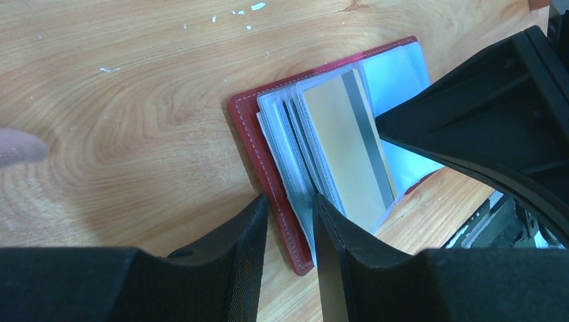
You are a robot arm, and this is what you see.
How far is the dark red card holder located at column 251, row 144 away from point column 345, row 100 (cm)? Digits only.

5.7

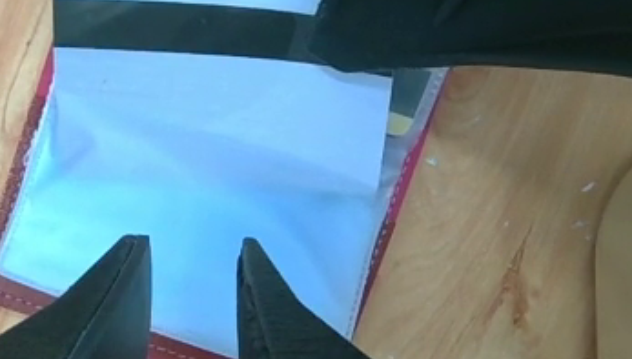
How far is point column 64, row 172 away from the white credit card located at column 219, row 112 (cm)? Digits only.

4.5

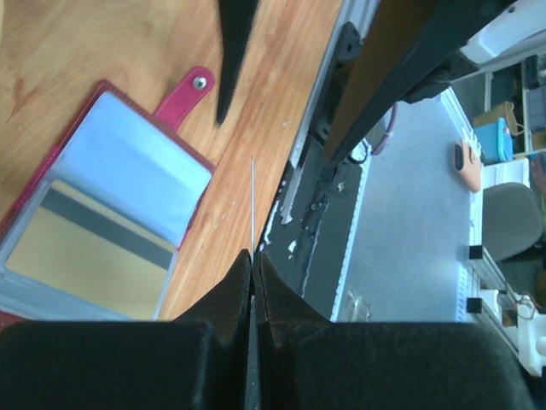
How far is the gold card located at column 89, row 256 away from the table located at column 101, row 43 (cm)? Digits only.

14.6

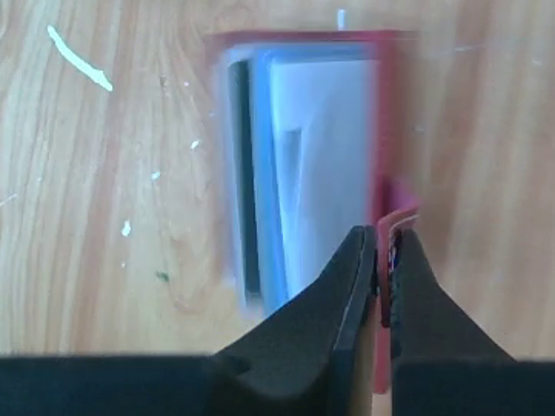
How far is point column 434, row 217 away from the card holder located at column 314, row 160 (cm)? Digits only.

9.3

